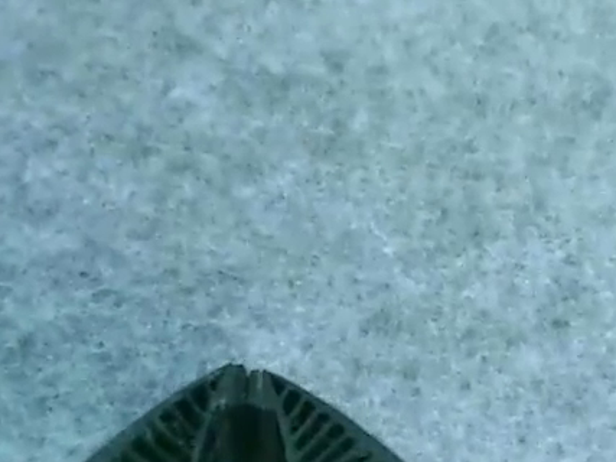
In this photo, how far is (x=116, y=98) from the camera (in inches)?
5.99

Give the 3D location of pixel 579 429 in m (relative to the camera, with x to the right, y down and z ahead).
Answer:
(0.062, 0.045, 0.147)

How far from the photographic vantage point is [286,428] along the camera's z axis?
0.349ft

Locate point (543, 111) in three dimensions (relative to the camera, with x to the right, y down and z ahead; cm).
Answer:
(5.7, -2.9, 16.1)

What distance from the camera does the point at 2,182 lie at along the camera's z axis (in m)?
0.146

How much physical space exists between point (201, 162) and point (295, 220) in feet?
0.083

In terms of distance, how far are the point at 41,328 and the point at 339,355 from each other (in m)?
0.066

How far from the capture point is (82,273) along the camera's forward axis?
0.472 feet

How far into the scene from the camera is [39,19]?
155 mm

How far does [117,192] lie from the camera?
0.148 meters

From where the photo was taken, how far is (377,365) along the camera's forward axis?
0.145m

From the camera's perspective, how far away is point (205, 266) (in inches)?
5.76

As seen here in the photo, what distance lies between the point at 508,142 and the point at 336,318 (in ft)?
0.195

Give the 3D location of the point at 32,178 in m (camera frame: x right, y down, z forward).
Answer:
(-0.062, -0.012, 0.147)

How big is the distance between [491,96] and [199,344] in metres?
0.091

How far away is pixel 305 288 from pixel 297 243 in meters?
0.010

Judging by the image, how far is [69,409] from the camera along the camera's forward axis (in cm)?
13.8
